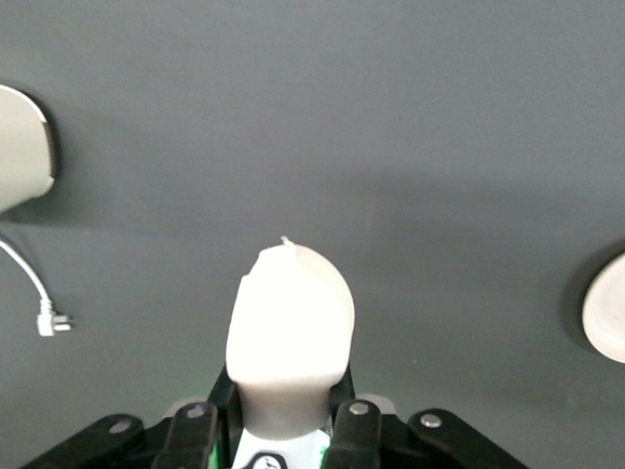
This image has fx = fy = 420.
Work out whether the spot at pixel (31, 173) or the spot at pixel (274, 302) is the more distant one. Format: JSON
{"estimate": "spot at pixel (31, 173)"}
Is the spot at pixel (567, 242) nearer to the camera than the spot at pixel (70, 362), or the other way round? Format: JSON
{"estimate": "spot at pixel (567, 242)"}
Estimate depth: the spot at pixel (148, 459). Use m. Format: JSON
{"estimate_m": 0.106}
From the camera, how far is the spot at pixel (79, 183) in m? Format: JSON
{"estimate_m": 0.545}
At what distance from the camera does the spot at pixel (304, 240) appear in m? Format: JSON
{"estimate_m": 0.560}
